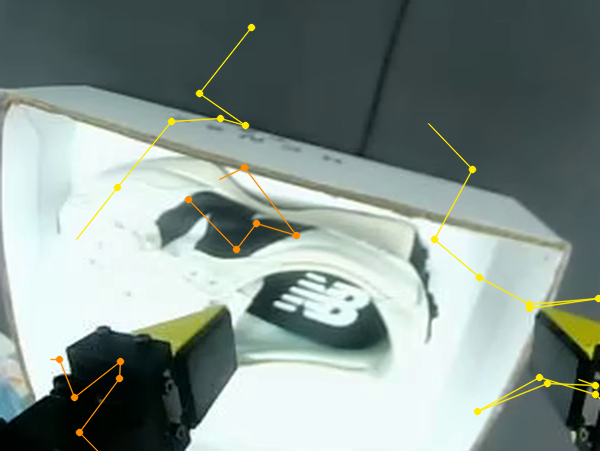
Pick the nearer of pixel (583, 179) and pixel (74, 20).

pixel (583, 179)

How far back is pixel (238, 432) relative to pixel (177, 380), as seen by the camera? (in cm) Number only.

30.2

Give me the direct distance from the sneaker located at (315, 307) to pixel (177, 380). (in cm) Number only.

19.6

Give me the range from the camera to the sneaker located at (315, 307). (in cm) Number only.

27.8

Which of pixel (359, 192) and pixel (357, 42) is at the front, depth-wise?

pixel (359, 192)

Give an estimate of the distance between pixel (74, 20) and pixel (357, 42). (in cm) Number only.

26.1

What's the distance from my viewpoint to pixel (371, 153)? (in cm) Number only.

29.2

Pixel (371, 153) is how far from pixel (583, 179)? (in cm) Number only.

16.7

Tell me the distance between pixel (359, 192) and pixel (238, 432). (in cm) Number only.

30.8

